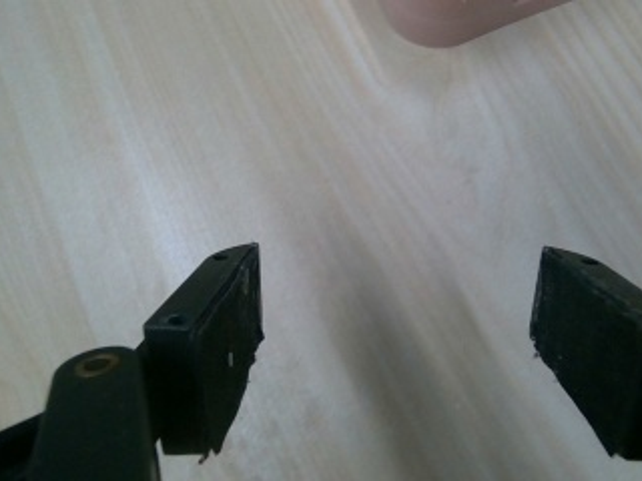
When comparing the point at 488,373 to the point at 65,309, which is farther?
the point at 65,309

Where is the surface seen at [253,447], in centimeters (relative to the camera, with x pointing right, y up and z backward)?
(-2.1, -6.5, -13.9)

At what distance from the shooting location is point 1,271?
0.525 feet

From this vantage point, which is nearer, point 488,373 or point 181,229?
point 488,373

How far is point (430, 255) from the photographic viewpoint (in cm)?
14.0

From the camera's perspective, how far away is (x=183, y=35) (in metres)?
0.166

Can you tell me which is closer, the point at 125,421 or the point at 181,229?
the point at 125,421

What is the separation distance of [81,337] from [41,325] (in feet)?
0.050

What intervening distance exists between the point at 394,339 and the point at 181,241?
0.079m

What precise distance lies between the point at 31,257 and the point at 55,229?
0.041 feet

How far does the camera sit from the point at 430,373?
135 mm

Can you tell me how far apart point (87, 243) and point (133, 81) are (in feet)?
0.202

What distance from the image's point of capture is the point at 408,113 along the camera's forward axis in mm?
149

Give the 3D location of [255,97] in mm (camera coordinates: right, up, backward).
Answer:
(-23, 51, -158)

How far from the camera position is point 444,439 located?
13.1 centimetres

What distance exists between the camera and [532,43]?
14.6 centimetres

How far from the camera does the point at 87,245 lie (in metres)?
0.157

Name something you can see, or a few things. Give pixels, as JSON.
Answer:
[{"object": "dish", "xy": [452, 19]}]
